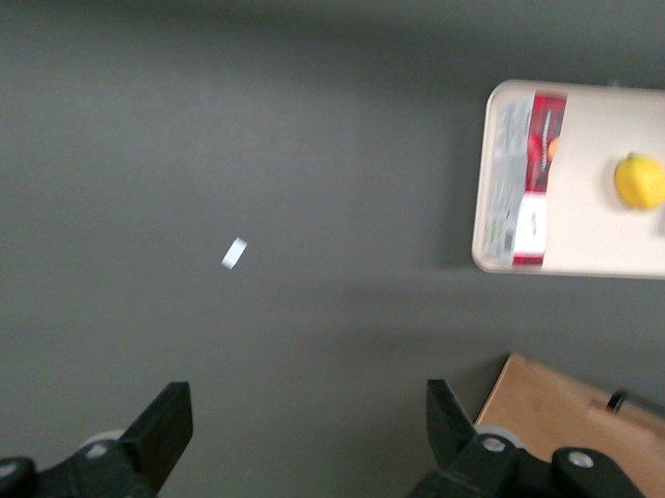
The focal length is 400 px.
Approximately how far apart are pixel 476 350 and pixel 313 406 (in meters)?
0.264

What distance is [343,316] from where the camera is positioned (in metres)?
0.594

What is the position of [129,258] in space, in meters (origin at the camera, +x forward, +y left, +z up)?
(0.560, 0.288, -0.006)

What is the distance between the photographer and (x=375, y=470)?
63.5cm

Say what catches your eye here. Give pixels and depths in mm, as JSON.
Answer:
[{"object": "tray", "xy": [592, 245], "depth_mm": 604}]

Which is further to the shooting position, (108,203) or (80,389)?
(80,389)

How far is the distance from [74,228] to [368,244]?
1.336ft

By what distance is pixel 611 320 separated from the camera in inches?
24.58

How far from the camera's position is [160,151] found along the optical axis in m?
0.542

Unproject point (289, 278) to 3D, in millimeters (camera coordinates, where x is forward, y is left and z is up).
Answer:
(580, 66, -35)

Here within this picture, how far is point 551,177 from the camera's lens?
584mm

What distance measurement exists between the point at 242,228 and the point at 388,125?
249 mm

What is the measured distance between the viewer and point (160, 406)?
0.126m

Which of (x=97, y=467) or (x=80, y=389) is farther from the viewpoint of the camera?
(x=80, y=389)

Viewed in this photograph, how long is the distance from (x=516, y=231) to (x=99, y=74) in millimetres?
581

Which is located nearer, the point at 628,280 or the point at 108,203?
the point at 108,203

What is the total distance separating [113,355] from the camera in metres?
0.579

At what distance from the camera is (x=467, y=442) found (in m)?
0.107
